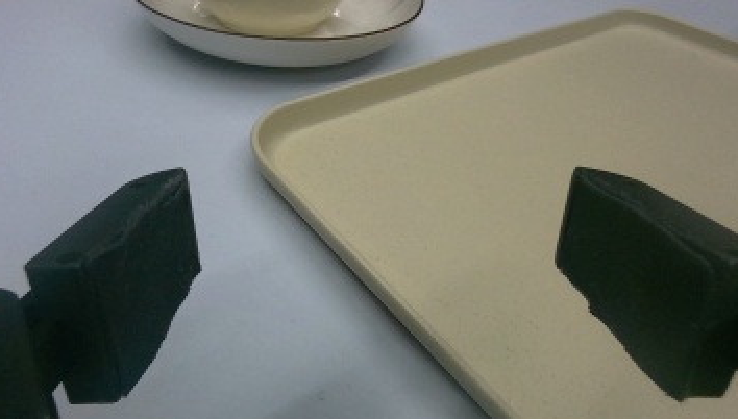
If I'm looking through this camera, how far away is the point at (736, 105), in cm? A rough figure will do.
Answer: 31
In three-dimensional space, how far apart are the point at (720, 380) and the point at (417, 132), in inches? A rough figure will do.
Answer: 7
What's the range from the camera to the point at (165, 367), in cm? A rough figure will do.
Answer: 13
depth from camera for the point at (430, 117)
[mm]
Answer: 248
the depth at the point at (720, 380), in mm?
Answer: 72
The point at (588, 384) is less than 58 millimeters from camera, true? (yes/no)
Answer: no
